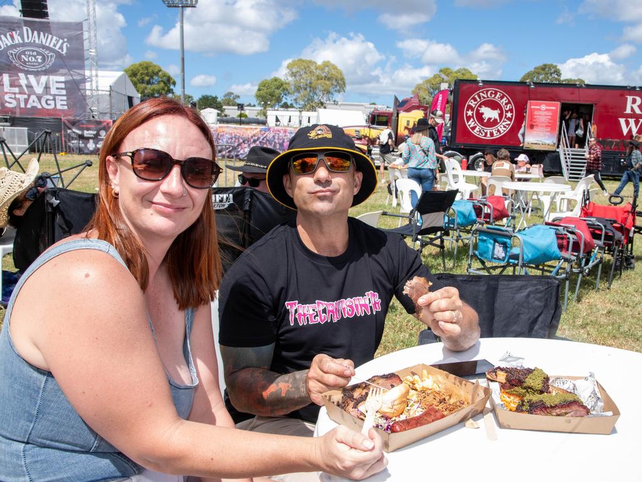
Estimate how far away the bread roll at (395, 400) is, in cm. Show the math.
Edge pixels: (402, 383), (392, 417)
Real span ≈ 10.6 cm
Span in the image = sqrt((402 - 392)^2 + (417 - 383)^2) = 35 px
Focal length ≈ 480 px
Distance from the camera = focal length * real span / span in the image = 480 * 10.6 / 35 = 145.4 cm
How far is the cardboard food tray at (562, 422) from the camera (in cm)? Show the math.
Edge pixels: (492, 408), (617, 407)
Real span ≈ 35.4 cm
Span in the image = sqrt((617 - 492)^2 + (408 - 407)^2) = 125 px
Distance from the camera = focal length * real span / span in the image = 480 * 35.4 / 125 = 135.9 cm
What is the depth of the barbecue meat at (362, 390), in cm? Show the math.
Edge pixels: (348, 413), (394, 372)
Real span ≈ 18.5 cm
Span in the image = sqrt((394 - 348)^2 + (413 - 372)^2) = 62 px
Distance from the camera = focal length * real span / span in the image = 480 * 18.5 / 62 = 143.2 cm
